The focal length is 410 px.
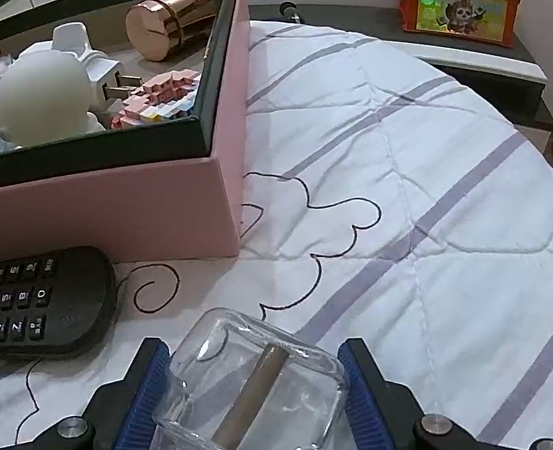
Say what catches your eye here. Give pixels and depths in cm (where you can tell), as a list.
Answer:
- pink box (101,203): 12.7 cm
- red box (461,10): 90.5 cm
- rose-gold cylinder (169,21): 24.2 cm
- clear glass bottle (260,408)

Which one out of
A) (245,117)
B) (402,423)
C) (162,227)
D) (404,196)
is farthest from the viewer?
(245,117)

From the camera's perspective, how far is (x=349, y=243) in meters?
0.148

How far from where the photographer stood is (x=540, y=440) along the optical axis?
65mm

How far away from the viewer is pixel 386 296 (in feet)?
0.434

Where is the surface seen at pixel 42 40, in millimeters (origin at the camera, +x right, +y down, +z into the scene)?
(-201, -165, 288)

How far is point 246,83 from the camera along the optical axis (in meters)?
0.222

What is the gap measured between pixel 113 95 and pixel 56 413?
155mm

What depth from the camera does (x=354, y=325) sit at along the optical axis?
0.415 ft

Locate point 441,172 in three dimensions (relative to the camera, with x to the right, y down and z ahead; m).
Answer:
(0.072, -0.023, 0.169)

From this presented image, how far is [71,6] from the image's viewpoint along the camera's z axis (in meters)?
0.273

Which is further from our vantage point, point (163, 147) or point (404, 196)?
point (404, 196)

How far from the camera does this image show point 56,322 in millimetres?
124

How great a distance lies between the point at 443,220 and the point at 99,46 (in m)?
0.298

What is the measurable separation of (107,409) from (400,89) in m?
0.210

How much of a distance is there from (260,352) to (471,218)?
0.325 ft

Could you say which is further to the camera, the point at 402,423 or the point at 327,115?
the point at 327,115

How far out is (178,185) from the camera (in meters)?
0.124
